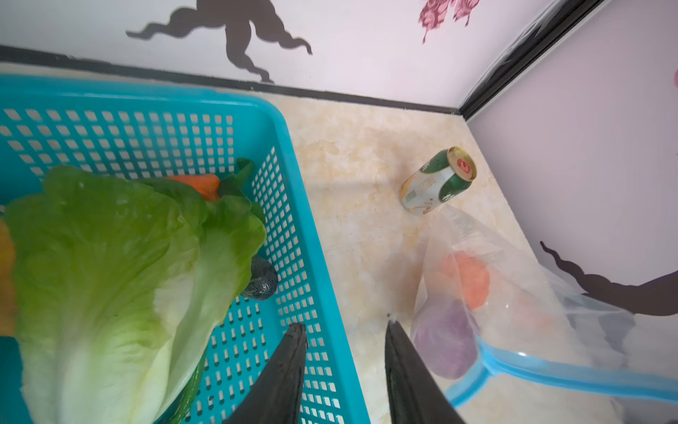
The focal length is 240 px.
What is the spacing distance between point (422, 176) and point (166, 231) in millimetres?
325

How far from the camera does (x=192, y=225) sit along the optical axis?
184mm

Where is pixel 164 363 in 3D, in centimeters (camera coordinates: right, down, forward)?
(-12.4, 10.5, 16.4)

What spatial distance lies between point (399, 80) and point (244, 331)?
20.79 inches

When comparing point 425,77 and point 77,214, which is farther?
point 425,77

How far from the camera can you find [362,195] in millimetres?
391

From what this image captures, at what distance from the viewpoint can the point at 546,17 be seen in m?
0.50

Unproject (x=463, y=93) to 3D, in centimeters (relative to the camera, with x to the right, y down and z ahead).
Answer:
(33.0, -27.5, 64.7)

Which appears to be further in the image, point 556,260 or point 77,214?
point 556,260

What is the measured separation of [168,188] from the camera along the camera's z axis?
18.6 centimetres

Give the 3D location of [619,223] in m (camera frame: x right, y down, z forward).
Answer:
(0.531, 0.039, 0.453)

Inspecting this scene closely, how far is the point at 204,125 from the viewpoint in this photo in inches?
9.63

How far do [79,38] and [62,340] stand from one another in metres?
0.35

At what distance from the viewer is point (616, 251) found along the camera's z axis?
460 millimetres

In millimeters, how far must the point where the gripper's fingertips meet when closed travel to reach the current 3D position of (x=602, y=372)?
134

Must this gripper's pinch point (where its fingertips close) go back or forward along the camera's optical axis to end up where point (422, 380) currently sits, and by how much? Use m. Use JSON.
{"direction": "back", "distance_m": 0.029}

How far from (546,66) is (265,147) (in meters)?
0.65

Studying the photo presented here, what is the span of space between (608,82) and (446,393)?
0.62 metres

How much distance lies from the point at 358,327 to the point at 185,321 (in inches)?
7.88

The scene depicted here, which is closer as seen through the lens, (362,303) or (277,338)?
(277,338)

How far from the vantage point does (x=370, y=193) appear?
40.1 centimetres

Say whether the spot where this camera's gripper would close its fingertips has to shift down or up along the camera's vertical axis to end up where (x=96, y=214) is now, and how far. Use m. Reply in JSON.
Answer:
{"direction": "up", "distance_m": 0.043}

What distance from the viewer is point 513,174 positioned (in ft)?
1.99

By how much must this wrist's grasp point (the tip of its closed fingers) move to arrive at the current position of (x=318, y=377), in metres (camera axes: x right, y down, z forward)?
(-0.020, 0.090, 0.110)

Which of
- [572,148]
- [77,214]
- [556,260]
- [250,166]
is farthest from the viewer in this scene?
[556,260]

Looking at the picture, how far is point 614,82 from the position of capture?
0.44 metres

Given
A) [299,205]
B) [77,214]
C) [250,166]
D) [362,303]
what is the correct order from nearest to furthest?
[77,214], [299,205], [250,166], [362,303]
